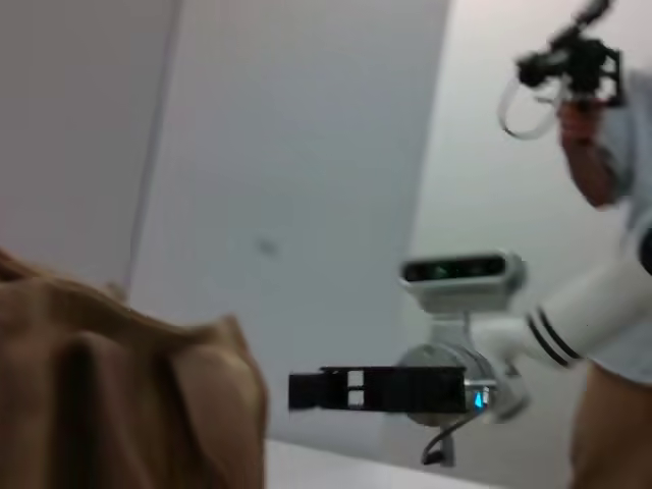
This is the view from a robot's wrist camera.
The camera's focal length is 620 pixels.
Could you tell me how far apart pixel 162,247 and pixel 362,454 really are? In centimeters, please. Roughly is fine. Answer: Around 41 centimeters.
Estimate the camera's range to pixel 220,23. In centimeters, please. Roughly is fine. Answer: It's roughly 93 centimeters from the lens.
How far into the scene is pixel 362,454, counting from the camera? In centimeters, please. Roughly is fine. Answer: Estimated at 84 centimeters.
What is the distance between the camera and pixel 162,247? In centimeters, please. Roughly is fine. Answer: Around 91 centimeters.
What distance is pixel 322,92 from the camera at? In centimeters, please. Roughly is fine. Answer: About 89 centimeters.
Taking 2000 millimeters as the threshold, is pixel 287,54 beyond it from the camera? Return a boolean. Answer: false
